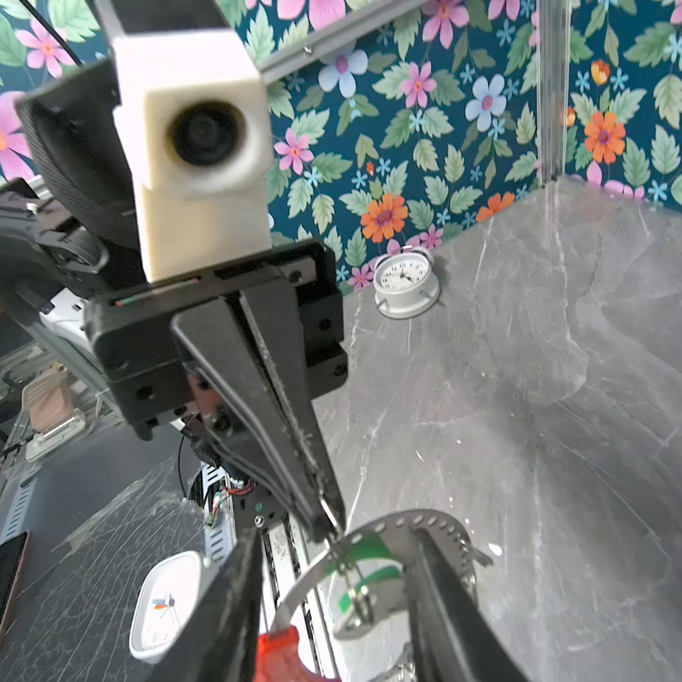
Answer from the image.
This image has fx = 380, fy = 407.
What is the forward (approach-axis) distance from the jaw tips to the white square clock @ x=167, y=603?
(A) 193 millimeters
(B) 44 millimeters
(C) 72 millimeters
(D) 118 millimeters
A
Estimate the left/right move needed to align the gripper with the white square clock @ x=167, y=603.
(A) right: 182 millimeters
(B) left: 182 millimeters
B
